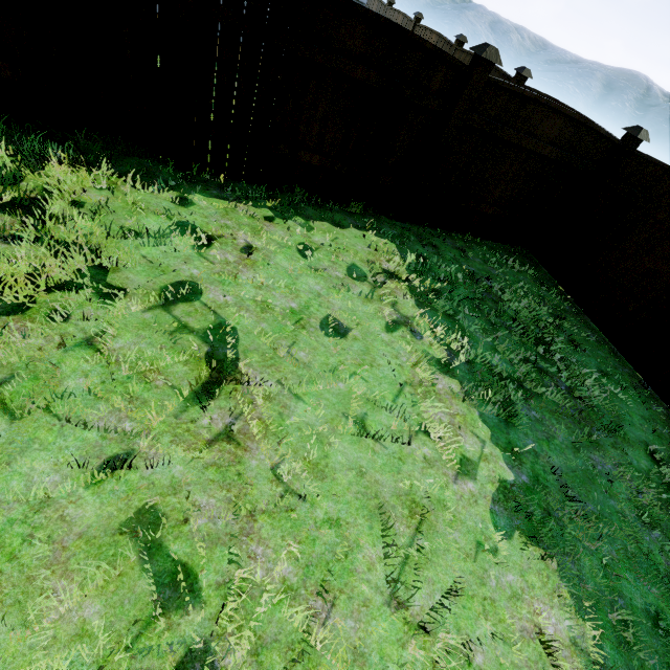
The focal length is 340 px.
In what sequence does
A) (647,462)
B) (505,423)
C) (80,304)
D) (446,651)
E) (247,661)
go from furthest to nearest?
(647,462)
(505,423)
(80,304)
(446,651)
(247,661)

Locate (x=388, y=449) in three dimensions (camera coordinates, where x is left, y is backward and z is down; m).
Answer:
(-0.41, -2.57, 0.88)

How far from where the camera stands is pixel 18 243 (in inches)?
103

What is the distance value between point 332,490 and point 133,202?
3.35 meters

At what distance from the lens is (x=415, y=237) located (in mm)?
5164

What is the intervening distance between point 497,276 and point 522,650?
14.9 feet

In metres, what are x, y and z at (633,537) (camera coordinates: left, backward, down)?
(-2.53, -2.84, 1.72)

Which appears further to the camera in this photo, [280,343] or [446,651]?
[280,343]

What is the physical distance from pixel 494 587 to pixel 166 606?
196cm

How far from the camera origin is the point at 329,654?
1.67 meters

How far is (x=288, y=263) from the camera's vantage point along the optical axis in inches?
144

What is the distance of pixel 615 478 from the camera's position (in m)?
3.22

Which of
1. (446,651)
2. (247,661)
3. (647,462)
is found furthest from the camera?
(647,462)

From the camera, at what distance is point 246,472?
6.92 feet

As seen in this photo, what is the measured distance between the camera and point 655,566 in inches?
107

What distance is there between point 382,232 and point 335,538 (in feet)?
13.1

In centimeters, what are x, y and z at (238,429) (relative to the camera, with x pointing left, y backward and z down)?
(66, -227, 64)

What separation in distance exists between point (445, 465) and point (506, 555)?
679mm

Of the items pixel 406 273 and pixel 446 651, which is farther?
pixel 406 273

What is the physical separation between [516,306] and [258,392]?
369 cm

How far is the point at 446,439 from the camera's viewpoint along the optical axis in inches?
110

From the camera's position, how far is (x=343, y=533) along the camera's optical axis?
2076mm

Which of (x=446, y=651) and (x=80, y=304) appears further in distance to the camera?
(x=80, y=304)
